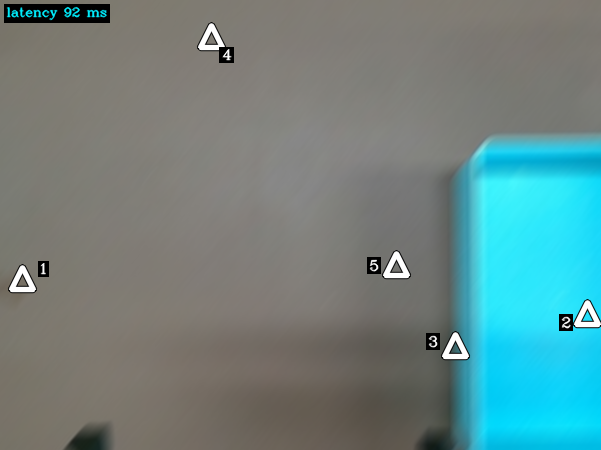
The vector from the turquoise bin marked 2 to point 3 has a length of 150 mm.
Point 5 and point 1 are 418 mm apart.
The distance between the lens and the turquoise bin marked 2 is 573 mm.
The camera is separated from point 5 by 581 mm.
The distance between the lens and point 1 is 592 mm.
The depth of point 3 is 577 mm.
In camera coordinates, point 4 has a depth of 591 mm.
